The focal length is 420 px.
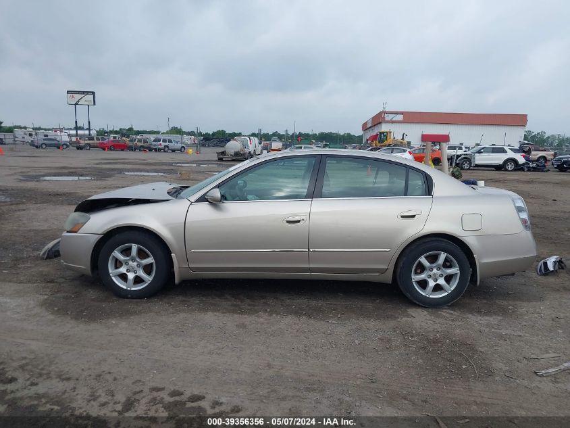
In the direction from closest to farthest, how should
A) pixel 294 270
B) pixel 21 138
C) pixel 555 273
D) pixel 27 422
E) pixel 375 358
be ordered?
pixel 27 422, pixel 375 358, pixel 294 270, pixel 555 273, pixel 21 138

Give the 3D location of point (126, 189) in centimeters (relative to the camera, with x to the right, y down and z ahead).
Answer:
(-185, -28, 490)

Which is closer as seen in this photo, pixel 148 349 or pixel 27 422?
pixel 27 422

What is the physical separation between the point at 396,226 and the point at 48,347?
10.4ft

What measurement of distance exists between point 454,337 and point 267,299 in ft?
5.85

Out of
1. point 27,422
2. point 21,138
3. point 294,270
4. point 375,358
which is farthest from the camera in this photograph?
point 21,138

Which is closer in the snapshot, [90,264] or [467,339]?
[467,339]

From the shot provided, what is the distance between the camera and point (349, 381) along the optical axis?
2.91 m

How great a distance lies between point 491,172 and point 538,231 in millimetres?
20100

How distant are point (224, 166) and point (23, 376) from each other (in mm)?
23494

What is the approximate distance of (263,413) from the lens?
2555 millimetres

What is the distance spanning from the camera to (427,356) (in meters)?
3.26

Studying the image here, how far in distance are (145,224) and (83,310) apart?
98 cm

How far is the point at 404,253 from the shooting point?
13.5 ft

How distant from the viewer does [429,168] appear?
4450mm

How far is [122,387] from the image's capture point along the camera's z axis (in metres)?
2.79

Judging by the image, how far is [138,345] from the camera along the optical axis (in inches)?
132

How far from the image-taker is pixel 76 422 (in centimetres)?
244

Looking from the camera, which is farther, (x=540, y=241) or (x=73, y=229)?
(x=540, y=241)

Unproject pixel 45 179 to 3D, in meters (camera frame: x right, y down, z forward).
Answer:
(-8.40, -1.21, 14.75)

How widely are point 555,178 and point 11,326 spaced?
24788mm

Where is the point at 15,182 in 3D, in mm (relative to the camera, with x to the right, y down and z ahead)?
(-8787, -1034, 13688)

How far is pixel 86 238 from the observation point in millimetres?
4209
